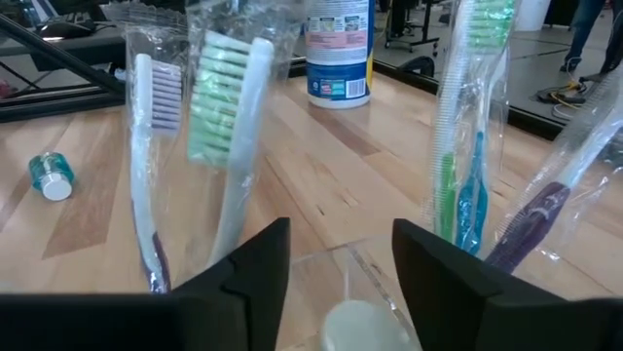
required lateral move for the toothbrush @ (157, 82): left
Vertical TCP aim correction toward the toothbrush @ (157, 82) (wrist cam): up
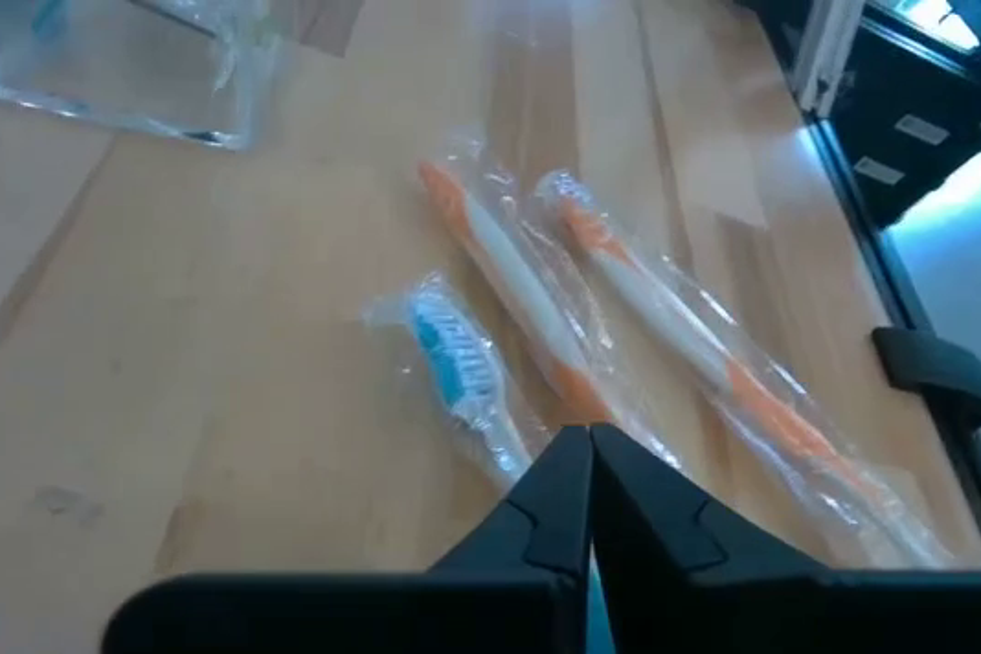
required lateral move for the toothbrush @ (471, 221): left
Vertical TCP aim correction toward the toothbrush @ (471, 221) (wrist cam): up
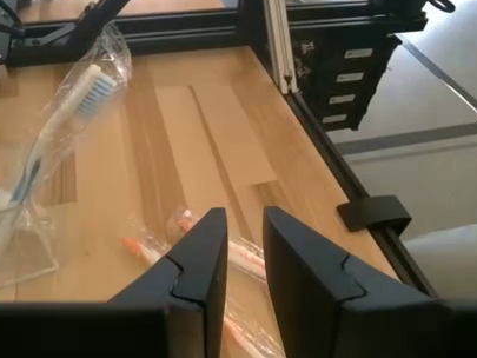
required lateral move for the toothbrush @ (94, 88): left
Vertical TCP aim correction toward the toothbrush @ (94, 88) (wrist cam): up
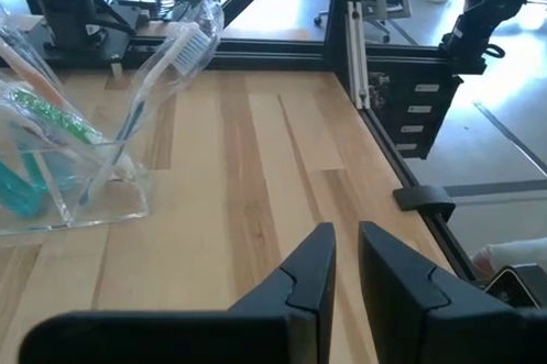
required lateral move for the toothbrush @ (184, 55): left
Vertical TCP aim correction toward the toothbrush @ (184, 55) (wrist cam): up
